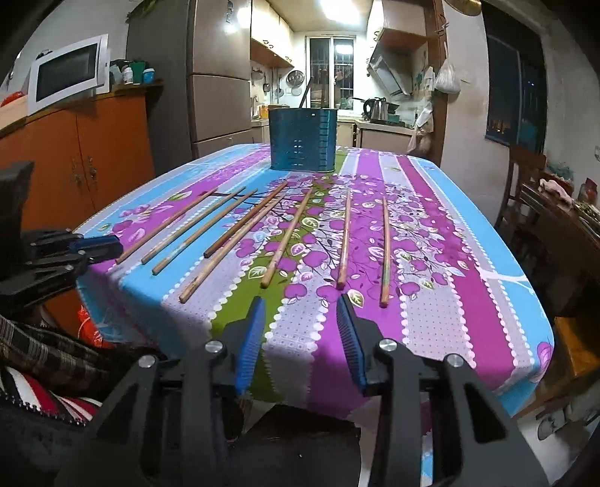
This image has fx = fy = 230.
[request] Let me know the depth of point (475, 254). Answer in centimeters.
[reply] approximately 22.9 centimeters
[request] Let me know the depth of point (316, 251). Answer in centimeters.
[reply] approximately 24.0 centimeters
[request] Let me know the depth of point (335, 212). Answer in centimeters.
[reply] approximately 31.6 centimeters
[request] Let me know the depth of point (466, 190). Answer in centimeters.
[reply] approximately 136.7 centimeters
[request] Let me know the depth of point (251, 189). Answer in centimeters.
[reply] approximately 39.4 centimeters
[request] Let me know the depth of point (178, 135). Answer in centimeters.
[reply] approximately 92.9 centimeters
